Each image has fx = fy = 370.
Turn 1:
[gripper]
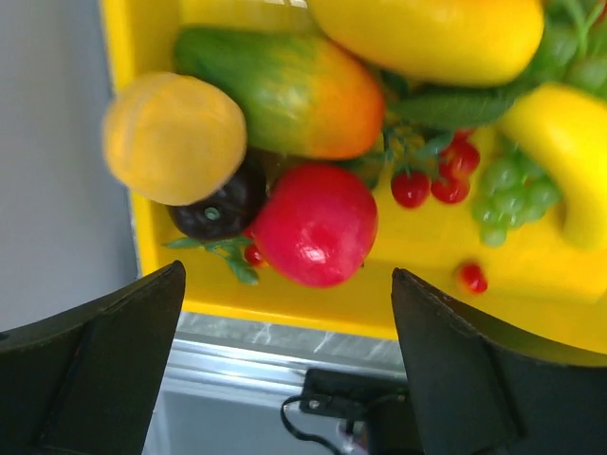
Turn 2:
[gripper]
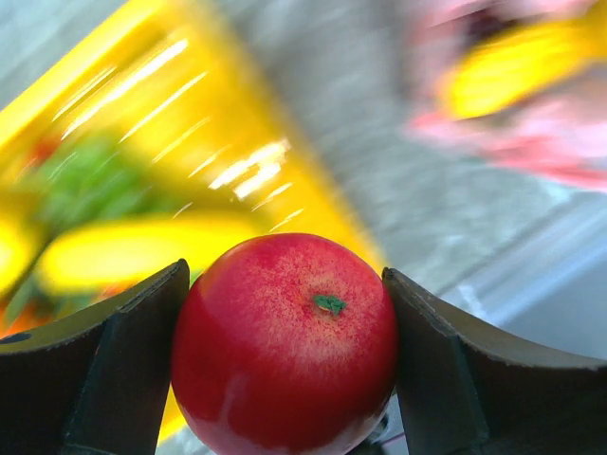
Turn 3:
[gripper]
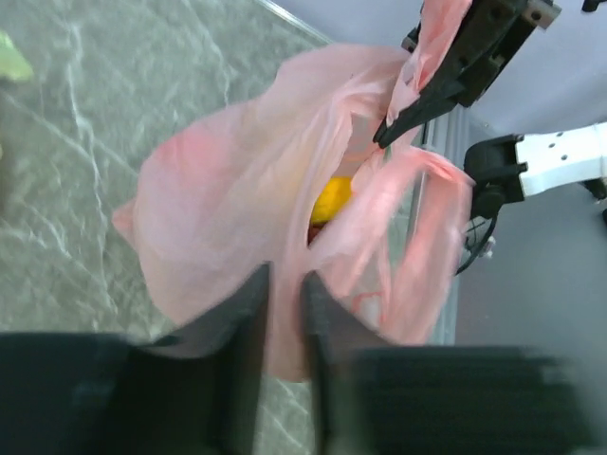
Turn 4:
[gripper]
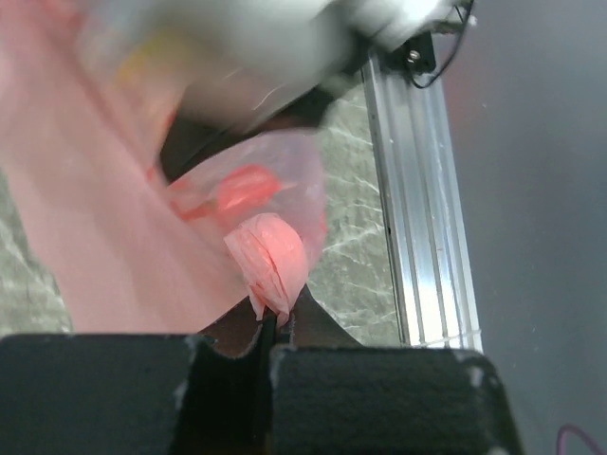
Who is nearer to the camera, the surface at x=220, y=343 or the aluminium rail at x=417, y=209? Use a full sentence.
From the camera's viewpoint, the closer of the surface at x=220, y=343 and the aluminium rail at x=417, y=209 is the surface at x=220, y=343.
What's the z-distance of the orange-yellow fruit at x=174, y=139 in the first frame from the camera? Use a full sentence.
Relative to the camera, the orange-yellow fruit at x=174, y=139 in the first frame sits at a depth of 16.2cm.
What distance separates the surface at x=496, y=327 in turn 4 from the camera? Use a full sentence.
The surface at x=496, y=327 in turn 4 sits 42.4cm from the camera.
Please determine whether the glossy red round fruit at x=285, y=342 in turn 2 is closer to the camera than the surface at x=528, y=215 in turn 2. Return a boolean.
True
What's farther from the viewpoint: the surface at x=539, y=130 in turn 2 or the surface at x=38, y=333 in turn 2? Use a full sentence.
For the surface at x=539, y=130 in turn 2 versus the surface at x=38, y=333 in turn 2, the deeper object is the surface at x=539, y=130 in turn 2.
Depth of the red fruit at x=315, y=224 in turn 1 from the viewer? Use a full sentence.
The range from the camera to the red fruit at x=315, y=224 in turn 1 is 20.6cm.
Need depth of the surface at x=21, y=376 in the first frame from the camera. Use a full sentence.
The surface at x=21, y=376 in the first frame lies at roughly 6.4cm from the camera.
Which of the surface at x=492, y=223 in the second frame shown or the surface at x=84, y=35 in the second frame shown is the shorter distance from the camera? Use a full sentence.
The surface at x=492, y=223 in the second frame shown and the surface at x=84, y=35 in the second frame shown differ in depth, and the closer of them is the surface at x=84, y=35 in the second frame shown.
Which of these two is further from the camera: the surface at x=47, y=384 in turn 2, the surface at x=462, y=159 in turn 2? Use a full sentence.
Of the surface at x=47, y=384 in turn 2 and the surface at x=462, y=159 in turn 2, the one with the larger depth is the surface at x=462, y=159 in turn 2.
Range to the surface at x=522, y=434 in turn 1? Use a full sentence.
The camera's distance to the surface at x=522, y=434 in turn 1 comes out to 6.5cm.
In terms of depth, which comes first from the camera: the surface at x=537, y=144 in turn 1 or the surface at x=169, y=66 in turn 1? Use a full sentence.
Measured from the camera, the closer of the surface at x=537, y=144 in turn 1 and the surface at x=169, y=66 in turn 1 is the surface at x=537, y=144 in turn 1.
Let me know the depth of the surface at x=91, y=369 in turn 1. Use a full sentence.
From where the picture was taken, the surface at x=91, y=369 in turn 1 is about 8.5cm away.
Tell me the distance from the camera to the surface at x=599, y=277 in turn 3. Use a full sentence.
Relative to the camera, the surface at x=599, y=277 in turn 3 sits at a depth of 71.1cm.
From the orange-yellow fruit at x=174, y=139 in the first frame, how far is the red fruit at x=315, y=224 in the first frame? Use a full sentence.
A straight line from the orange-yellow fruit at x=174, y=139 in the first frame to the red fruit at x=315, y=224 in the first frame would be 8.6cm long.
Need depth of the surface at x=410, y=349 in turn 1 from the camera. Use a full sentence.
From the lens, the surface at x=410, y=349 in turn 1 is about 12.5cm away.
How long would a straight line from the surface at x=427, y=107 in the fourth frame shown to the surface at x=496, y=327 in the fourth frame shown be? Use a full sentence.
The 3D distance between the surface at x=427, y=107 in the fourth frame shown and the surface at x=496, y=327 in the fourth frame shown comes to 26.7cm.
